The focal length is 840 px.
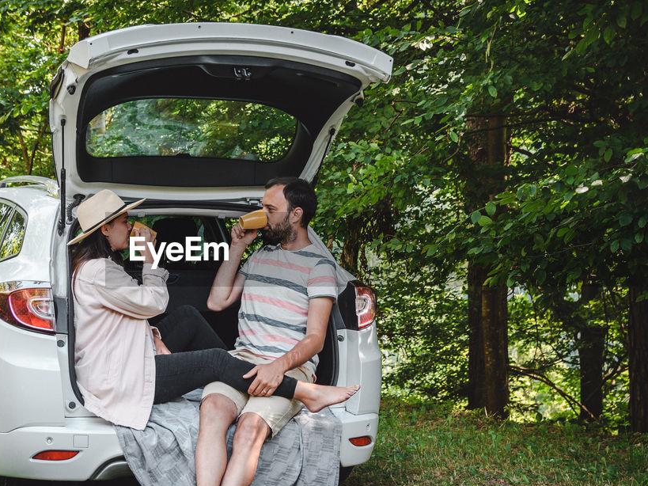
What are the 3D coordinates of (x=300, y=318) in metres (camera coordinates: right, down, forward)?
(-0.12, 0.39, 4.27)

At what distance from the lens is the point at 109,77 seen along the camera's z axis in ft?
12.3

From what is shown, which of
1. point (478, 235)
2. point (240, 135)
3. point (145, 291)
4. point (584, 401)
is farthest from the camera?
point (584, 401)

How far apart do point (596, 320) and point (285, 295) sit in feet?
20.7

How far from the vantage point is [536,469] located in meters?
5.10

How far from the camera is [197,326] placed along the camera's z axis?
4503 mm

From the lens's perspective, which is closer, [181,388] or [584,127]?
[181,388]

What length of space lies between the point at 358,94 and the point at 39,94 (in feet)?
26.1

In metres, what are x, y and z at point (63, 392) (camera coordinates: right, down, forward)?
(-1.13, 0.65, 3.55)

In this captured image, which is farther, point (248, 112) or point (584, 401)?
point (584, 401)

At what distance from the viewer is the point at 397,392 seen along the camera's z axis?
11.6m

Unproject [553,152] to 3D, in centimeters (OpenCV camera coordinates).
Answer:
(177, -70, 668)

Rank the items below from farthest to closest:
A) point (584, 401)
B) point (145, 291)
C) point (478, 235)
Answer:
point (584, 401) > point (478, 235) > point (145, 291)

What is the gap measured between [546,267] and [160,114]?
2635mm

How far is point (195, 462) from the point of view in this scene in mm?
3676

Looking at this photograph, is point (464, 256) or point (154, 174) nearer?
point (154, 174)

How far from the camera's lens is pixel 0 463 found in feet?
11.6

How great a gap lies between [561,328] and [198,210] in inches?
295

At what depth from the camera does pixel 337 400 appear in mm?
4001

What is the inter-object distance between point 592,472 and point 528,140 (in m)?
4.29

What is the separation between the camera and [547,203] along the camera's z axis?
4.81 metres

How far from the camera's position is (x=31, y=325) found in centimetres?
359

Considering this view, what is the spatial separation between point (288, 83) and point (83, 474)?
6.86ft
